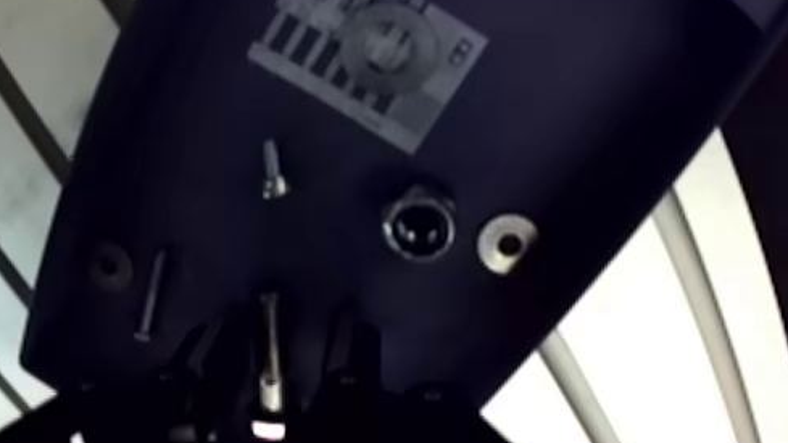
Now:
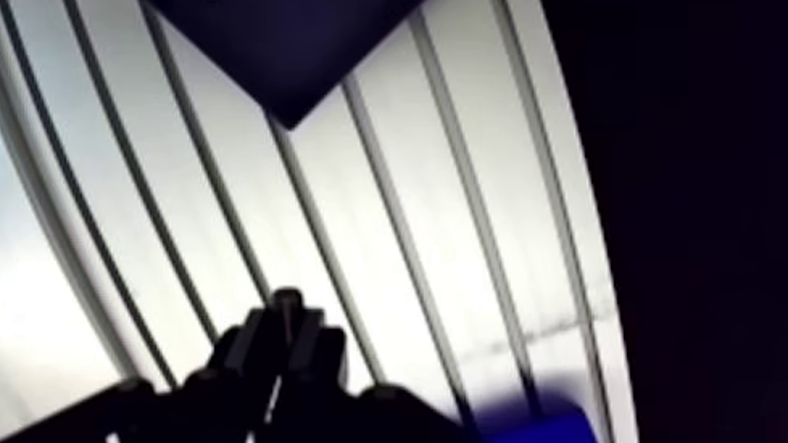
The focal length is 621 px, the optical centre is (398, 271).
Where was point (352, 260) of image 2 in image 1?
out of view
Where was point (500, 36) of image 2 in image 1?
[685, 304]
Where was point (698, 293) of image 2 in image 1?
out of view
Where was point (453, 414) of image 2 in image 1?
out of view
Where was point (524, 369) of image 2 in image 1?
out of view
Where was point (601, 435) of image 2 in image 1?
out of view
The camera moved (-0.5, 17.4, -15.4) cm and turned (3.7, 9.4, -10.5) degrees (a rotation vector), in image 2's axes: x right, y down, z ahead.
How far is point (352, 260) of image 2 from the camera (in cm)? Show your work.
Same point in image 1: out of view, so can't triangulate
Depth by eye ~ 39.6 cm
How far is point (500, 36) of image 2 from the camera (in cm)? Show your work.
Same point in image 1: (685, 304)
Lens distortion: too large to triangulate
Depth by eye ~ 34.2 cm
